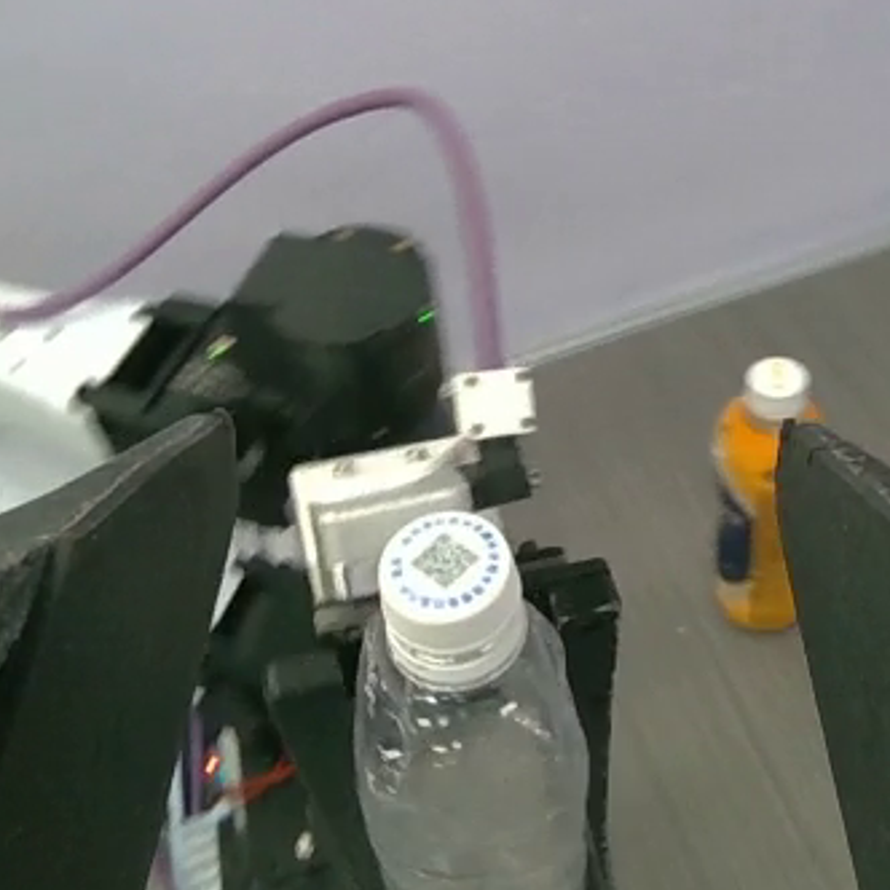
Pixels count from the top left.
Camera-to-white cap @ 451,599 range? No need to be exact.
21 cm
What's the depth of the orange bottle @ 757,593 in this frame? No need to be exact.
66 cm
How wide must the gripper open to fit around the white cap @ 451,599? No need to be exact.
3 cm
